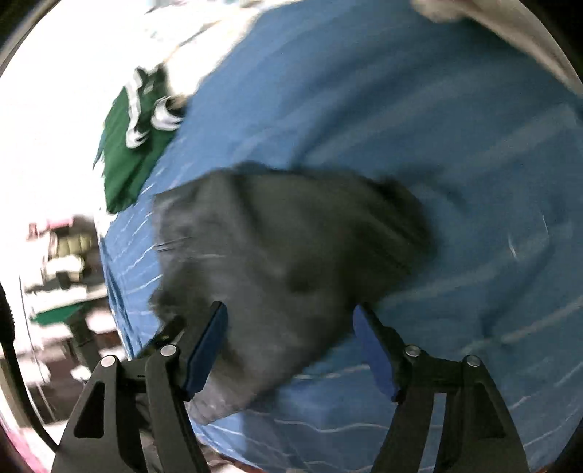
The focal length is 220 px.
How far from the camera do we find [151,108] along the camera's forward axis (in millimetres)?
316

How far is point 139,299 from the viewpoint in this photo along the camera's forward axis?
1.734 ft

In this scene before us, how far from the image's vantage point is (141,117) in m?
0.314

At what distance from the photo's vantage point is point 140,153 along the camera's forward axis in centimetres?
36.2
